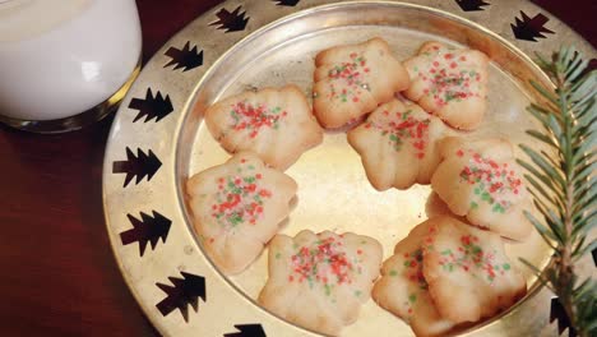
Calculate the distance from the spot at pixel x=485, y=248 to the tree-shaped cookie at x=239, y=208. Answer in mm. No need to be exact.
100 mm
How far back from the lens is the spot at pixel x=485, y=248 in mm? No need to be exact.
391 mm
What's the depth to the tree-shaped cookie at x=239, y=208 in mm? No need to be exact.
406 mm
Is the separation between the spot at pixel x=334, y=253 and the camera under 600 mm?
Yes
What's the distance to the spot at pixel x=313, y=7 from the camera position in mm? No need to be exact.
460 mm
